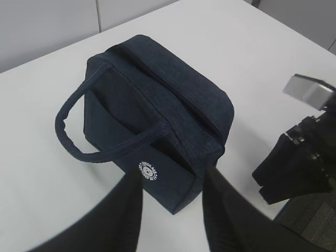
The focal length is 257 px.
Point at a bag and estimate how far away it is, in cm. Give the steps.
Location: (158, 105)
Edges: (83, 81), (218, 158)
Size in the image = sqrt((218 - 83)^2 + (158 - 81)^2) = 155 px
True size ≈ 19.5 cm
Depth = focal length * true size / size in the image = 257 * 19.5 / 155 = 32.3 cm
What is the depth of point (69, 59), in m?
0.595
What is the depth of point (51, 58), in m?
0.592
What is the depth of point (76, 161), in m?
0.451
